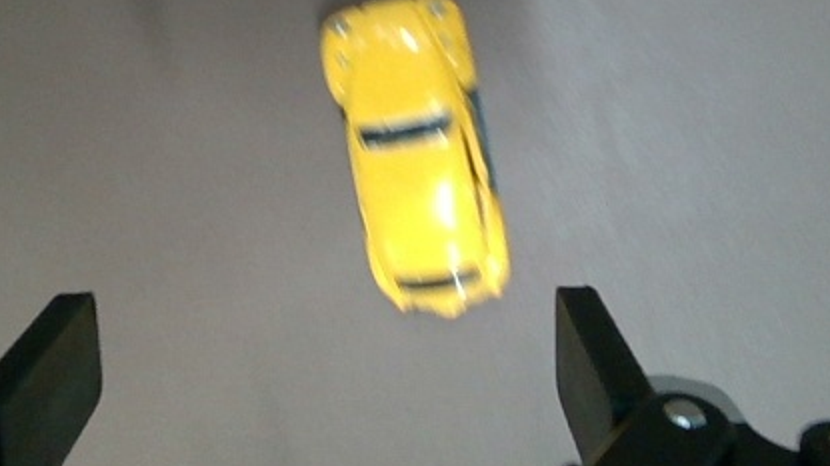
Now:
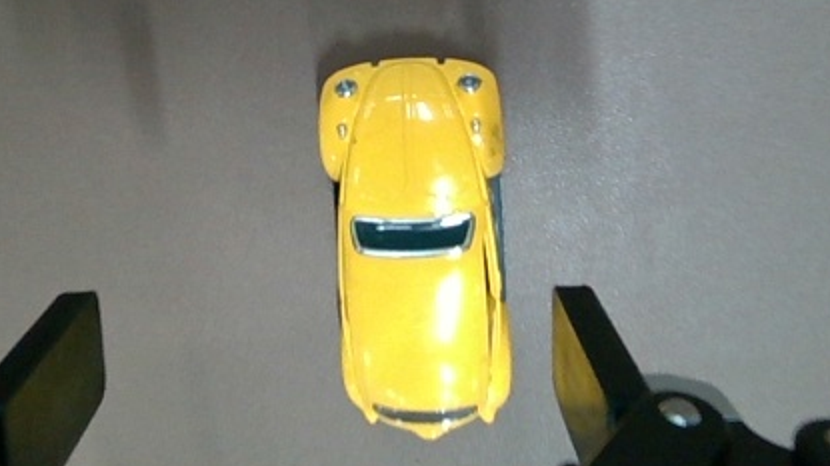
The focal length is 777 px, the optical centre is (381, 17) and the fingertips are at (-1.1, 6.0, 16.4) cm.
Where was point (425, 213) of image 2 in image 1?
[414, 113]
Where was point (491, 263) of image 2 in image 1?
[473, 150]
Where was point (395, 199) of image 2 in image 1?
[389, 105]
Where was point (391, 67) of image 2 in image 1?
[372, 5]
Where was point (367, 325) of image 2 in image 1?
[382, 210]
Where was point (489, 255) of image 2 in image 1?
[470, 143]
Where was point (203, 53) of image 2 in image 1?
[215, 13]
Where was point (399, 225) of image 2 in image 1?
[395, 126]
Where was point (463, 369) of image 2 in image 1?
[463, 236]
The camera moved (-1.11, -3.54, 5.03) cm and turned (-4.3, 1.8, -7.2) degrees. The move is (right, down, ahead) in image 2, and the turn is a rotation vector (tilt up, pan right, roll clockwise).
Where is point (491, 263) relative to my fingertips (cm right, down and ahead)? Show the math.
In image 1: (473, 150)
Lens distortion: small
Without the rotation = (473, 150) rotated by (4.3, -1.8, 7.2) degrees = (434, 99)
Parallax in y = 99 - 263 = -164 px
Pixels from centre = 99 - 17 = 82 px
Depth = (focal length * move down - pixels from centre * move ahead) / parallax = (777 * (-3.54) - 82 * 5.03) / (-164) = (-2750.58 - 412.46) / (-164) = -3163.04 / (-164) = 19.3 cm
Right of the camera = (x - centre x) * depth / focal length = (491 - 381) * 19.3 / 777 = 2.7 cm
Down from the camera = (y - centre y) * depth / focal length = (263 - 17) * 19.3 / 777 = 6.1 cm
From the fingertips = (right, down, depth) - fingertips = (2.7, 6.1, 19.3) - (-1.1, 6.0, 16.4) = (3.8, 0.1, 2.9) cm
Is that point where the fingertips would close? no
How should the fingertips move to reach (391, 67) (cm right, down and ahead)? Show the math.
In image 1: (372, 5)
Lens distortion: small
Without the rotation = (372, 5) rotated by (4.3, -1.8, 7.2) degrees = (353, -56)
Parallax in y = -56 - 67 = -123 px
Pixels from centre = -56 - 17 = -73 px
Depth = (focal length * move down - pixels from centre * move ahead) / parallax = (777 * (-3.54) - (-73) * 5.03) / (-123) = (-2750.58 - (-367.19)) / (-123) = -2383.39 / (-123) = 19.4 cm
Right of the camera = (x - centre x) * depth / focal length = (391 - 381) * 19.4 / 777 = 0.2 cm
Down from the camera = (y - centre y) * depth / focal length = (67 - 17) * 19.4 / 777 = 1.2 cm
From the fingertips = (right, down, depth) - fingertips = (0.2, 1.2, 19.4) - (-1.1, 6.0, 16.4) = (1.3, -4.8, 3.0) cm
Is that point where the fingertips would close? no
